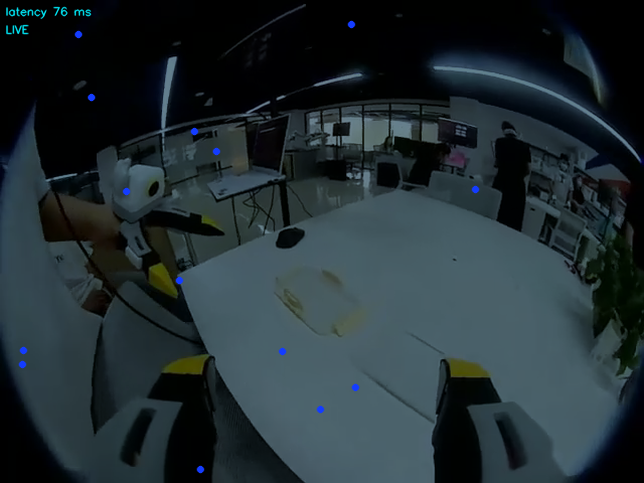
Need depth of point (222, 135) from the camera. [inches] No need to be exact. 189
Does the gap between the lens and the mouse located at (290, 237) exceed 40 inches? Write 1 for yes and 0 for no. 0
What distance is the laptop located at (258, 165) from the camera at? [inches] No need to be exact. 35
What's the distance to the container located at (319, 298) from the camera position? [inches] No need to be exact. 16
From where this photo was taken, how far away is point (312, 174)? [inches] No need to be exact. 202
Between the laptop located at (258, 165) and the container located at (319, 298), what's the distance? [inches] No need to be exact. 29
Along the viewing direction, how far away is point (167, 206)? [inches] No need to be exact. 10
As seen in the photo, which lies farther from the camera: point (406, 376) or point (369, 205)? point (369, 205)
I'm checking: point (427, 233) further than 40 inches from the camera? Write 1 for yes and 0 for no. 0
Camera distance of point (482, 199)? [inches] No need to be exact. 34
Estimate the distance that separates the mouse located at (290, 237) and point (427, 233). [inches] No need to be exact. 17
